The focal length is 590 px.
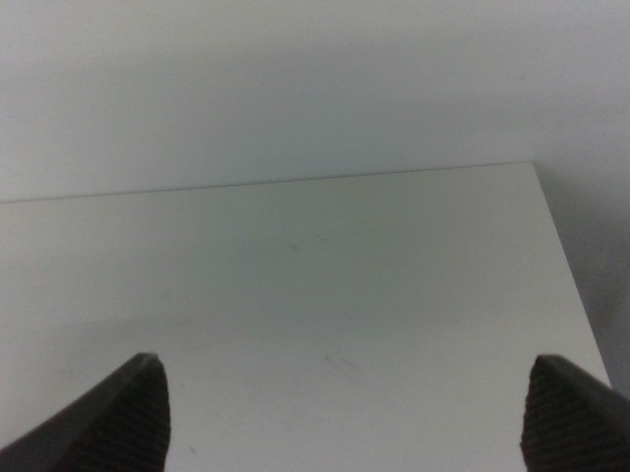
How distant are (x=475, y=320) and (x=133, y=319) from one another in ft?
1.040

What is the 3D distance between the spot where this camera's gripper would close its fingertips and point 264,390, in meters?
0.402

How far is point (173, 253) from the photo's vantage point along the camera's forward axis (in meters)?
0.608

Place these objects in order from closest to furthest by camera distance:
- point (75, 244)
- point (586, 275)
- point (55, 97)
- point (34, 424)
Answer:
point (34, 424)
point (55, 97)
point (75, 244)
point (586, 275)

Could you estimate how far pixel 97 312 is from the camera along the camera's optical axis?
57.0 cm

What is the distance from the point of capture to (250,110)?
0.593 meters

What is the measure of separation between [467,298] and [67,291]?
38.9 cm

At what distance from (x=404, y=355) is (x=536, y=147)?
0.280m

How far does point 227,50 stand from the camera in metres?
0.542

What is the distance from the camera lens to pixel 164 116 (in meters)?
0.598

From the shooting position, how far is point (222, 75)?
1.842 ft

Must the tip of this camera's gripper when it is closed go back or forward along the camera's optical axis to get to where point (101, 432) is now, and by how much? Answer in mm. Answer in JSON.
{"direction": "back", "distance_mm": 32}

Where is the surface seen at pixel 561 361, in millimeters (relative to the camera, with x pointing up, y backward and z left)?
(-24, -114, -47)

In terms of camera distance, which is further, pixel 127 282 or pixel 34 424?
pixel 127 282

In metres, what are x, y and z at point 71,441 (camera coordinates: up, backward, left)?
(-0.028, -0.082, 0.034)

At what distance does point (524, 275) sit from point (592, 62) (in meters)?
0.208

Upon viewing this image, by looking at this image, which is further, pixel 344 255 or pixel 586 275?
pixel 586 275

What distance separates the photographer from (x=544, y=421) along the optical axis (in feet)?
0.361

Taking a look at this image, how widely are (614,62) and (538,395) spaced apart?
1.765 feet

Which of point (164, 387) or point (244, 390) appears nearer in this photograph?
point (164, 387)

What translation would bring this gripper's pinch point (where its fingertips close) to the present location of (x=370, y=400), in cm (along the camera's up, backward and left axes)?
(-10.4, -37.3, -4.0)

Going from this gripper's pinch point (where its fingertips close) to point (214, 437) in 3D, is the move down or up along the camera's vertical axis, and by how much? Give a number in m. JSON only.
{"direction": "down", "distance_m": 0.132}

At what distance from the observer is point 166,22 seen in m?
0.521

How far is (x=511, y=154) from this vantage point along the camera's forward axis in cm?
64.1

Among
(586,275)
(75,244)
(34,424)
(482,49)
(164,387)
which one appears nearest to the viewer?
(164,387)

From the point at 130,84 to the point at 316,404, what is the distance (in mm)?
345

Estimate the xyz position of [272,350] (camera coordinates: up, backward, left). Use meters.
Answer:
(-0.103, -0.528, 0.038)
